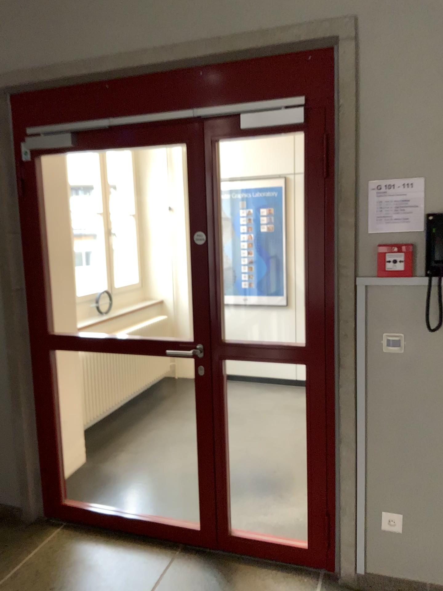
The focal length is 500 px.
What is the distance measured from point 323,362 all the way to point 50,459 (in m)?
1.69

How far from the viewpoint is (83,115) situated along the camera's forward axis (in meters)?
2.50

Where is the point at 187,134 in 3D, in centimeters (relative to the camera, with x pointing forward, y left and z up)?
(233, 16, 73)

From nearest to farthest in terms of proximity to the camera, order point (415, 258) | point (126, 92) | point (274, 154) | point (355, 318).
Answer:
point (415, 258), point (355, 318), point (126, 92), point (274, 154)

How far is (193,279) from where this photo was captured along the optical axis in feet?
7.86

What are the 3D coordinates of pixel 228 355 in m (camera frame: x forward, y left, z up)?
(2.44, -0.04, -0.33)

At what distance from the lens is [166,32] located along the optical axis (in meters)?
2.25

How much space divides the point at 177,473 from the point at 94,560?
36.0 inches

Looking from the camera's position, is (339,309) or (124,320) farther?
(124,320)

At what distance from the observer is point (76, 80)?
2463 mm

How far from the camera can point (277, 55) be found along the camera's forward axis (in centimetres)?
214

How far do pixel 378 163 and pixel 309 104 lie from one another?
1.31ft

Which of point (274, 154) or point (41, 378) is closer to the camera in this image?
point (41, 378)

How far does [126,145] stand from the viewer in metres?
2.43

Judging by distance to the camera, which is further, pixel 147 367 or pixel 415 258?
pixel 147 367

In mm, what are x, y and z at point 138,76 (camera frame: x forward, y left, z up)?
(2373, 393, 1018)

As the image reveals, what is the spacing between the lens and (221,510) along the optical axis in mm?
2516

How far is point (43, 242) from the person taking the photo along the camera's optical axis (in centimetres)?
270

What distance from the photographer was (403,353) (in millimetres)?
2094

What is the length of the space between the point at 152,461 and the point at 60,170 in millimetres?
2082

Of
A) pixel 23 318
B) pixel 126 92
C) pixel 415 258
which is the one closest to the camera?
pixel 415 258

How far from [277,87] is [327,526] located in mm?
2018

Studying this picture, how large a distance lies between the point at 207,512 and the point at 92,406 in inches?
68.7
